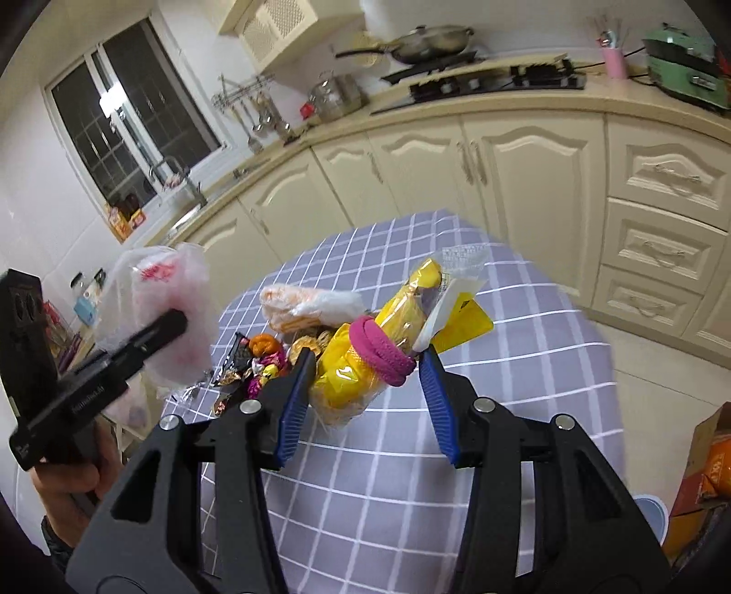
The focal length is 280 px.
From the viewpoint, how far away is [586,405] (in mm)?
141

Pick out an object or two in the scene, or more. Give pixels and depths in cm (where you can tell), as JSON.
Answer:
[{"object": "pink band", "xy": [366, 357]}, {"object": "orange box", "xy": [704, 471]}, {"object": "orange-and-white bag", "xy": [311, 306], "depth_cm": 28.2}]

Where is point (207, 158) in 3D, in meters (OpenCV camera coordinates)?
(-0.993, -0.768, 1.427)

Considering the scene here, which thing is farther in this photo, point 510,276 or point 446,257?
point 510,276

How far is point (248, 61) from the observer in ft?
4.30

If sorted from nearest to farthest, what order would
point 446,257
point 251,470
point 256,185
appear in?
point 251,470 < point 446,257 < point 256,185

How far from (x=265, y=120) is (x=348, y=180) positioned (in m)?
0.88

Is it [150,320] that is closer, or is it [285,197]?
[150,320]

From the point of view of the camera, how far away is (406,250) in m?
0.36

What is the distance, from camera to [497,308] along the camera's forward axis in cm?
24.0

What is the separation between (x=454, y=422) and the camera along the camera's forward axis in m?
0.08

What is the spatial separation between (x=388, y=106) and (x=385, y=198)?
39.1 cm

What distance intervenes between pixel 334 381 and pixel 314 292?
0.641 ft

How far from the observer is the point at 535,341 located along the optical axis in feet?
0.66

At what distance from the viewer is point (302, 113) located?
5.279ft

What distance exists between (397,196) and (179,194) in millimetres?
1269

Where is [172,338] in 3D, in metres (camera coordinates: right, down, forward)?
(-0.122, 0.035, 0.144)

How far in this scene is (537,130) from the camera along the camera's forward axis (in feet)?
1.72
